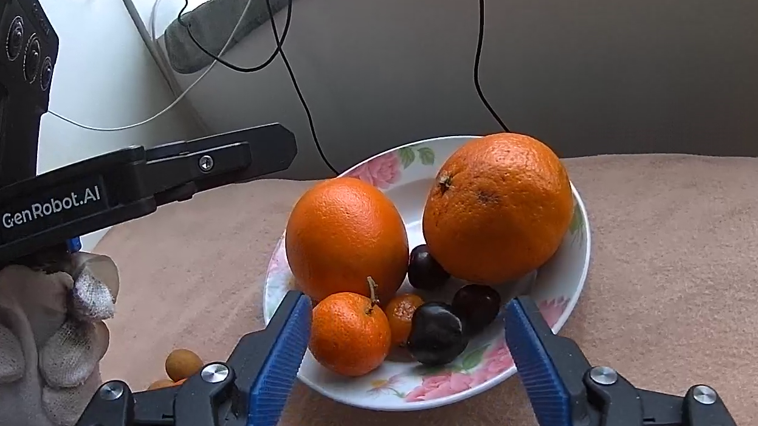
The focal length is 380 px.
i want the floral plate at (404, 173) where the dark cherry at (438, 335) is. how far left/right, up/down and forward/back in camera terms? Right: 1.4 centimeters, down: 7.4 centimeters, back: 10.9 centimeters.
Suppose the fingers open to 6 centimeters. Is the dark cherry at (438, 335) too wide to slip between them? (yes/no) No.
